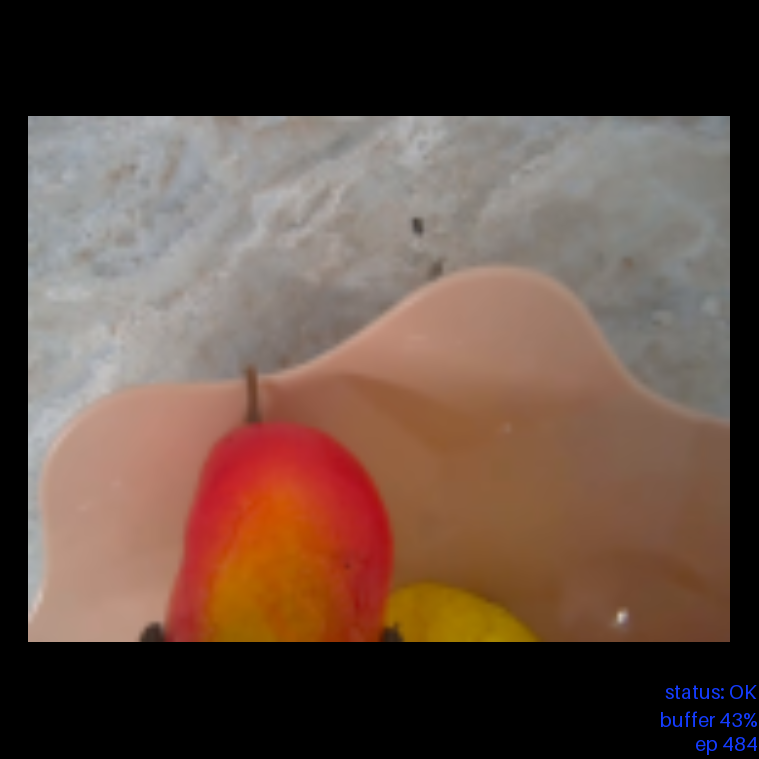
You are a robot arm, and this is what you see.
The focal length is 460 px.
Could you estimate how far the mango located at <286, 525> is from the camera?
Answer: About 8.1 centimeters
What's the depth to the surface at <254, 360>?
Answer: About 16.4 centimeters
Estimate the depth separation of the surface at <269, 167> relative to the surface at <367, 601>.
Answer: About 8.6 centimeters
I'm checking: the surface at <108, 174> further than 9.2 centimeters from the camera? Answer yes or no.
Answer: Yes
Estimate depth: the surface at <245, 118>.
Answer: About 17.1 centimeters
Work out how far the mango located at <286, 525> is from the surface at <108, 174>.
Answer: About 15.9 centimeters
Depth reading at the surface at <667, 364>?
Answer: About 17.4 centimeters
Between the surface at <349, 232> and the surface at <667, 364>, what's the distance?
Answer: About 11.7 centimeters
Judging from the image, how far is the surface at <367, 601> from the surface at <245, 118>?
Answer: About 16.6 centimeters
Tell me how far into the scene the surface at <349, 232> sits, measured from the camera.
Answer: About 17.0 centimeters
